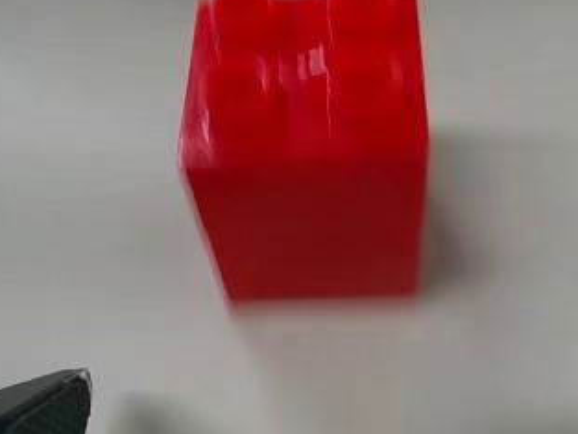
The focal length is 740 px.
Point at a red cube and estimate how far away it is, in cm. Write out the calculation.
Position in the image: (305, 135)
Endpoints: (181, 139), (426, 132)
Size in pixels = √((426 − 181)² + (139 − 132)²) = 245 px
True size ≈ 3.0 cm
Depth = focal length × true size / size in pixels = 740 × 3.0 / 245 = 9.1 cm
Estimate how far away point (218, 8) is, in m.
0.095
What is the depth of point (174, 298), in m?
0.117
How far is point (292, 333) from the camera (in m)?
0.113
